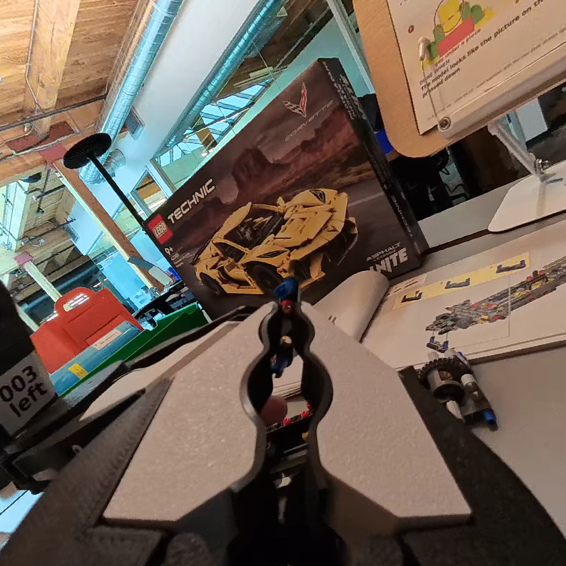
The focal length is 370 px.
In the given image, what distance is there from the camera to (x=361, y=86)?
397.6 centimetres

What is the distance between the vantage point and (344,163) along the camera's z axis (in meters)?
0.48

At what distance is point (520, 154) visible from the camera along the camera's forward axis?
1.511ft

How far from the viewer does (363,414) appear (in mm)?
80

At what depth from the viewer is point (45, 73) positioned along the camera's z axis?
459.8 centimetres

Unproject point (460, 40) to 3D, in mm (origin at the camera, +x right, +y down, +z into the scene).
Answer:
(172, -228, 404)

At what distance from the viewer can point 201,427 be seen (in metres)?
0.08

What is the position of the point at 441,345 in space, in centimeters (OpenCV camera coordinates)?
(12.9, 5.3, 29.7)

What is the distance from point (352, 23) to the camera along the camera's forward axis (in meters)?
4.18

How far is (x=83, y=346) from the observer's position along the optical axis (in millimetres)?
1404

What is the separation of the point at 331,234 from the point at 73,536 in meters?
0.49

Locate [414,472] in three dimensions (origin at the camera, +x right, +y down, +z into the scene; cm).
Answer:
(2.5, 3.6, 6.5)

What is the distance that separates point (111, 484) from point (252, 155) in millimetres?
501

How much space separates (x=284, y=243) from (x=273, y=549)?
1.356ft

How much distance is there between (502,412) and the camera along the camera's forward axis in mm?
206

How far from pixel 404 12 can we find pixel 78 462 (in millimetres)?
516
